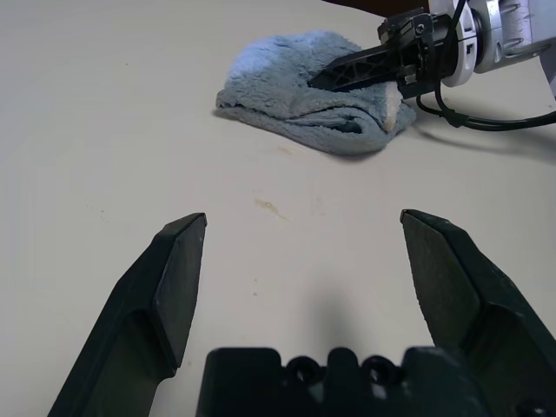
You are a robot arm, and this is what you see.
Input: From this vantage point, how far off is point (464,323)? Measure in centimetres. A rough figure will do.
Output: 8 cm
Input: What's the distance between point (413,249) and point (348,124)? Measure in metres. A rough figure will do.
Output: 0.18 m
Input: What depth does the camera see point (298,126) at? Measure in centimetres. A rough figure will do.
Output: 29 cm
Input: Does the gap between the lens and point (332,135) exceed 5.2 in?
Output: Yes
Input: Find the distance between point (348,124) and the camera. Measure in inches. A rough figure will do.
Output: 11 in
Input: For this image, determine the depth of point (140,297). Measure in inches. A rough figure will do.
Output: 3 in
